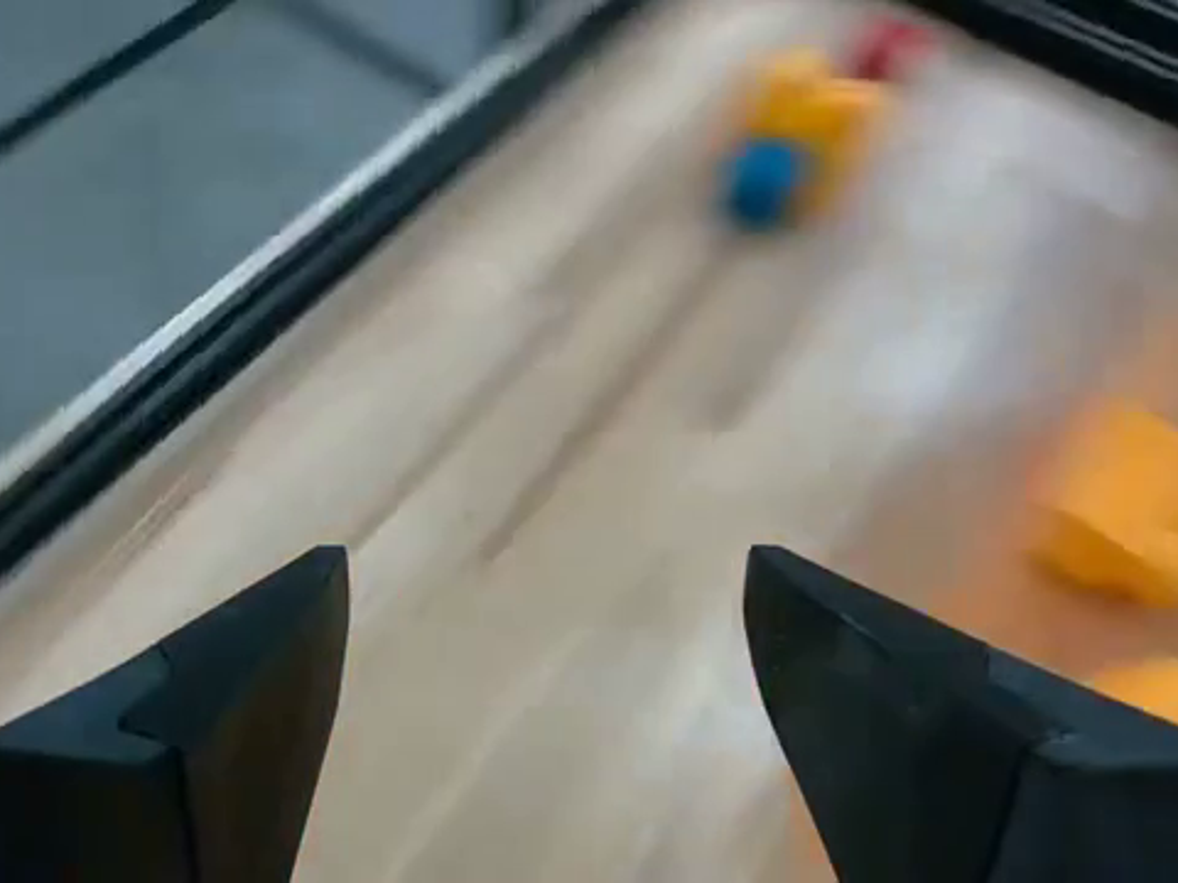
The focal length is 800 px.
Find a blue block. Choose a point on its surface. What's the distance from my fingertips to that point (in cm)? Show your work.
Where the fingertips would meet: pixel (554, 588), depth ≈ 11.0 cm
Blue block: pixel (766, 170), depth ≈ 37.0 cm
Forward = object depth − fingertip depth = 37.0 − 11.0 = 26.0 cm
Right of the fingertips ≈ 12.3 cm
Down from the fingertips ≈ -14.9 cm
Straight-line distance = √(forward² + right² + down²) = √(26.0² + 12.3² + (-14.9)²) = 32.4 cm
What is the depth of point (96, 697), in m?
0.065
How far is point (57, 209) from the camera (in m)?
1.454
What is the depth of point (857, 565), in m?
0.313
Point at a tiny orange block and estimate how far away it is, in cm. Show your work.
Position in the image: (1139, 504)
Edges: (1109, 591), (1176, 430)
Span in the image = √((1176 − 1109)² + (591 − 430)²) = 174 px
Physical span ≈ 6.7 cm
Distance = focal length × physical span / span in the image = 800 × 6.7 / 174 = 30.8 cm
